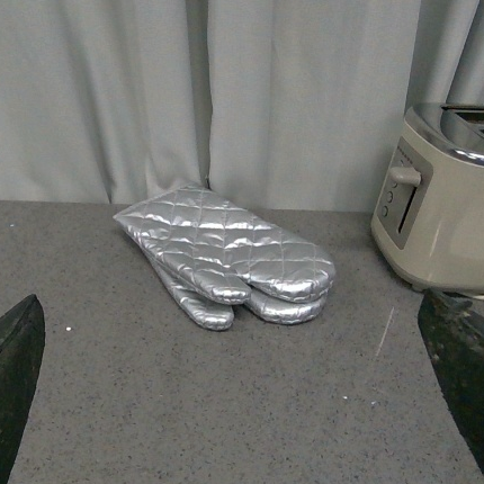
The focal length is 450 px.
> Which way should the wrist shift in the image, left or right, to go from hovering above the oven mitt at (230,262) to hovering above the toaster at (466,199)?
right
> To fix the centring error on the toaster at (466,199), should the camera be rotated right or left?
right
